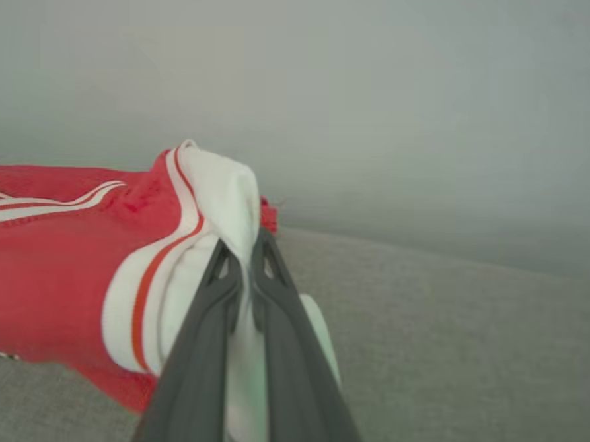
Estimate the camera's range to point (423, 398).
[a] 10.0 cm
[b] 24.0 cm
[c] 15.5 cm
c

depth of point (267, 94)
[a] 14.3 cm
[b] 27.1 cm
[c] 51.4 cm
b

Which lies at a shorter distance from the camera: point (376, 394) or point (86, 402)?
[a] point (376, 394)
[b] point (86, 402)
b

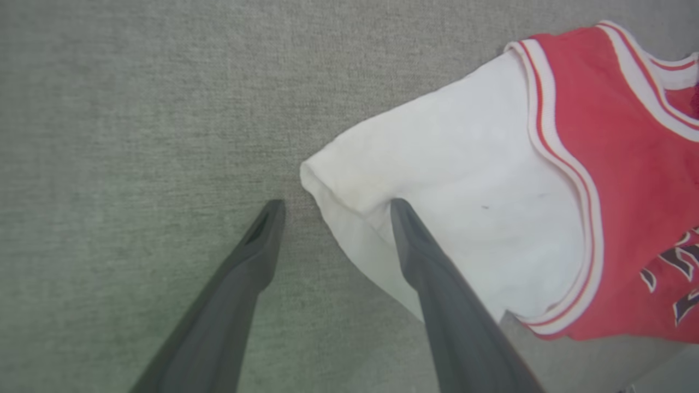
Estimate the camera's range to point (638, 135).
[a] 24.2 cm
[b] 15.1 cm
b

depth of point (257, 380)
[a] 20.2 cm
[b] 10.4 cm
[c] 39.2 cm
b

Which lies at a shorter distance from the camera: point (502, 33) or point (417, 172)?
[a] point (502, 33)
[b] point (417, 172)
b

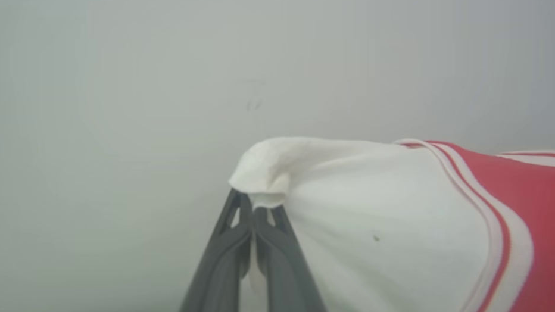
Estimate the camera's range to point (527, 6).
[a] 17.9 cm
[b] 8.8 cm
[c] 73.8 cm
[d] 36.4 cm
d

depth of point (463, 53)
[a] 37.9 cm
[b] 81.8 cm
a

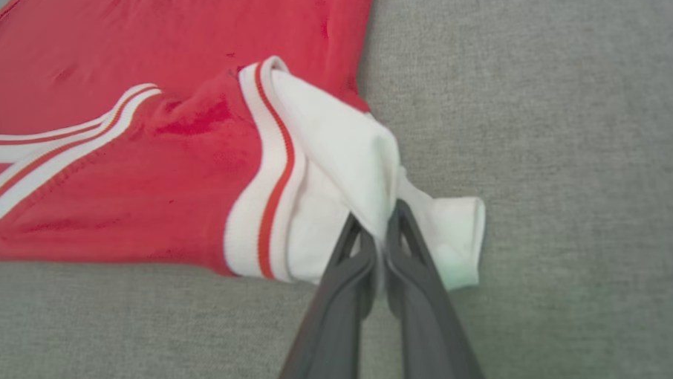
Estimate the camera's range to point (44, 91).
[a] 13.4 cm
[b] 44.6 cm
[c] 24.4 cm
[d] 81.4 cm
c

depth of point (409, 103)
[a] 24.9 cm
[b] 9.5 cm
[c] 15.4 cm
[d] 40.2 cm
c

